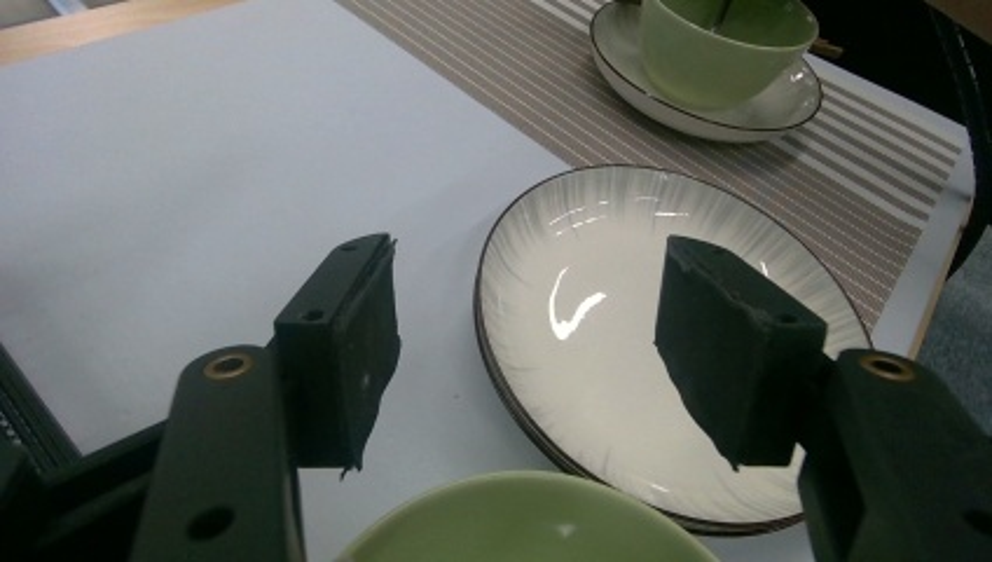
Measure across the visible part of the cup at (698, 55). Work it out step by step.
Physical size ~ 10.2 cm
Edge pixels: (642, 55), (801, 55)
Apparent size = 801 - 642 = 159 px
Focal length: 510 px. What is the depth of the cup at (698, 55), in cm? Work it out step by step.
Distance from the camera = focal length * physical size / apparent size = 510 * 10.2 / 159 = 32.7 cm
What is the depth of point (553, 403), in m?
0.21
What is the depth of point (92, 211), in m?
0.26
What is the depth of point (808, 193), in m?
0.35
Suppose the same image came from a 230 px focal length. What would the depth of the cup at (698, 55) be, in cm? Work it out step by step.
Distance from the camera = focal length * physical size / apparent size = 230 * 10.2 / 159 = 14.8 cm
